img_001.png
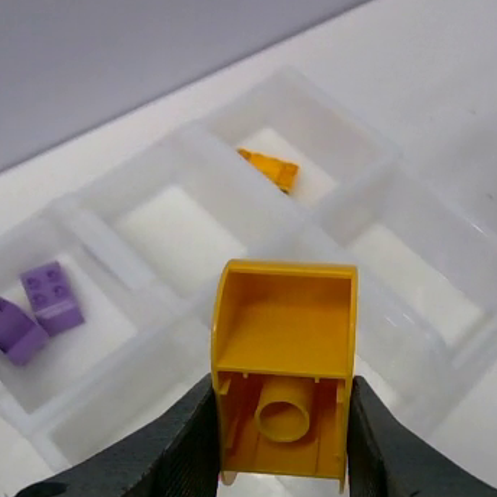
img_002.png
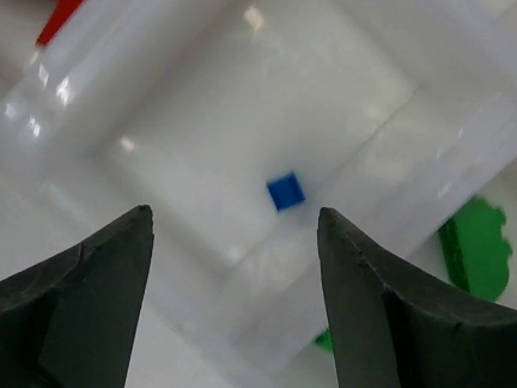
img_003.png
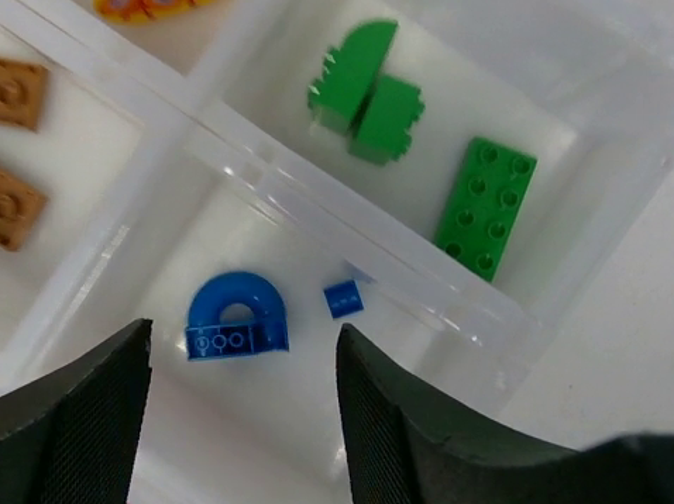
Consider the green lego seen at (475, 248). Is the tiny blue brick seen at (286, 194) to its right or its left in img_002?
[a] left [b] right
a
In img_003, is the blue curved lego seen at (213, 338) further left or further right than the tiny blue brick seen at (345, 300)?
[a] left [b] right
a
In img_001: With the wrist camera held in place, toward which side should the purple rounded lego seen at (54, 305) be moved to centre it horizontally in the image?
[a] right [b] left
a
